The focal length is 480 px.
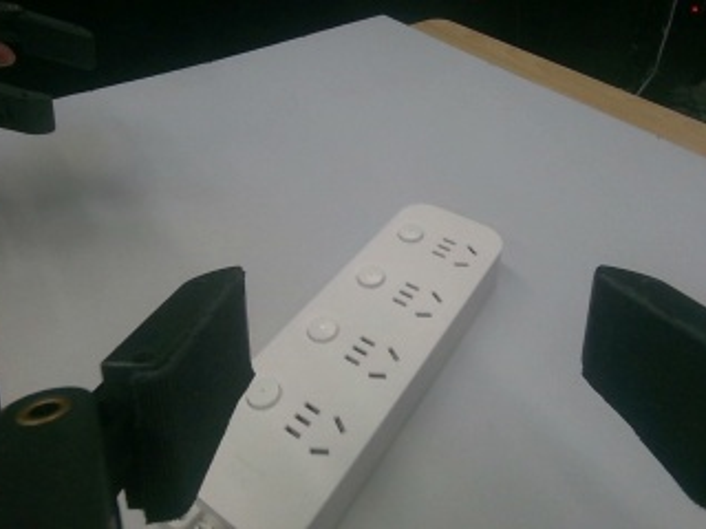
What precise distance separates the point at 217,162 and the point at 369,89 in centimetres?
18.8

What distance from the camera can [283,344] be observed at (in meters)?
0.23

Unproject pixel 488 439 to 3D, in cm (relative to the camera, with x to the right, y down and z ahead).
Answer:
(6.5, 8.4, 22.7)

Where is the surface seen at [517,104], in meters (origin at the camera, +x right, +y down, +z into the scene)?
(0.161, -0.157, 0.464)

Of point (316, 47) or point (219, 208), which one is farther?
point (316, 47)

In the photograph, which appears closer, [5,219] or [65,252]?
[65,252]

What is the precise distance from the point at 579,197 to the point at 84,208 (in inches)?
14.73

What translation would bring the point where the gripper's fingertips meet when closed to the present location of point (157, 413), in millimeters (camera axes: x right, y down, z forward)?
(-37, 13, -48)

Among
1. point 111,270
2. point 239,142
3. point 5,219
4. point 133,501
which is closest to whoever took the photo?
point 133,501

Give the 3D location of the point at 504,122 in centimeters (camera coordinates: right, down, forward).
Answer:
(14.0, -13.2, 44.0)

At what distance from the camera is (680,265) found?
30.7cm

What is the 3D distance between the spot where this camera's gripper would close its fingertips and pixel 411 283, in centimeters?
14.6

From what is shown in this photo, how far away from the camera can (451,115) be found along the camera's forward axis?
453 millimetres

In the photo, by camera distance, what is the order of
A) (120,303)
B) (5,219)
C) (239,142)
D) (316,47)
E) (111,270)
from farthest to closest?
(316,47) → (239,142) → (5,219) → (111,270) → (120,303)

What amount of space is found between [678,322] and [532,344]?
20.3 cm

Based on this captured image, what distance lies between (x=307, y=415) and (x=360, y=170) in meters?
0.24

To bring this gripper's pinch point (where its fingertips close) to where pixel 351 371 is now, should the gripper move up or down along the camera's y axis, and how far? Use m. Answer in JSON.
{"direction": "down", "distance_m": 0.042}

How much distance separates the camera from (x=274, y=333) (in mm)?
276

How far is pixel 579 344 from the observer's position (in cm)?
26.5

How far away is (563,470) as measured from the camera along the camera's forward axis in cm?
21.6

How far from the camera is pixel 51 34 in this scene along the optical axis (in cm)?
31.4

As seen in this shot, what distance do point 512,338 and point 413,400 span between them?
76mm

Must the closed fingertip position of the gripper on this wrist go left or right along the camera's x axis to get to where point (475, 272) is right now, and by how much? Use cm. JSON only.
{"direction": "right", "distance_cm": 5.6}

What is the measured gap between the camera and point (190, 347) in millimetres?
70

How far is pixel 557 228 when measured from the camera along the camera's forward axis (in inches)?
13.21

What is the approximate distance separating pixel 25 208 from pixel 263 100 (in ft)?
0.77

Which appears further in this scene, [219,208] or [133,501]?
[219,208]
